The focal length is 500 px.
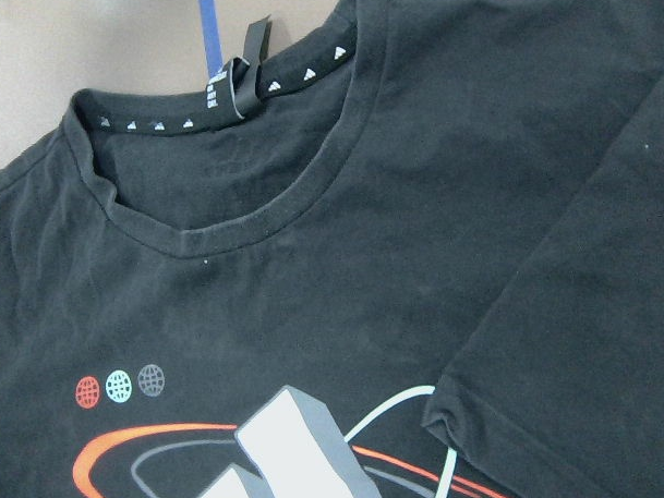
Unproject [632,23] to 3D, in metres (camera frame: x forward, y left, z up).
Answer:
(0.210, -0.127, 0.095)

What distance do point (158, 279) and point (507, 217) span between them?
186 millimetres

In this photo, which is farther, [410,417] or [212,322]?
[212,322]

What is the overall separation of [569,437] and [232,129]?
0.716 ft

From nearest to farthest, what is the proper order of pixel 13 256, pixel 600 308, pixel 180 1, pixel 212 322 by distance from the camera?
pixel 600 308 < pixel 212 322 < pixel 180 1 < pixel 13 256

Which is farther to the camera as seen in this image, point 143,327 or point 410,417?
point 143,327

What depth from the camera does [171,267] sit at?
0.278 meters

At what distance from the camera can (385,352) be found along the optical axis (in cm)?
23.5

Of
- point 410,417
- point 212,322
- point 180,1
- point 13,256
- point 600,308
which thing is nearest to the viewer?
point 600,308

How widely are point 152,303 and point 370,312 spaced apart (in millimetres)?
125

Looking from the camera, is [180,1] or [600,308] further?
[180,1]

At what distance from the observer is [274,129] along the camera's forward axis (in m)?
0.264

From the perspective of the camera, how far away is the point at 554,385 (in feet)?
0.670

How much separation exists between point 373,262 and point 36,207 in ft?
0.729

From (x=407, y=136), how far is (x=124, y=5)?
207 mm

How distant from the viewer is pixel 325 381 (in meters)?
0.244

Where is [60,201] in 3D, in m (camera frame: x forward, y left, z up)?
(0.311, 0.167, 0.030)

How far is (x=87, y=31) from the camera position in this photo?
1.061 ft

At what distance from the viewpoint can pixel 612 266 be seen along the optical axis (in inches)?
7.88

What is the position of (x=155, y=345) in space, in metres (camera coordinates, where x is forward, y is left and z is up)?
(0.280, 0.098, -0.054)

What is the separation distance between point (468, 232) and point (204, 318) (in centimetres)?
14.4

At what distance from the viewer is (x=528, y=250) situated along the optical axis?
0.217 metres

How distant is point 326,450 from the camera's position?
9.46 inches
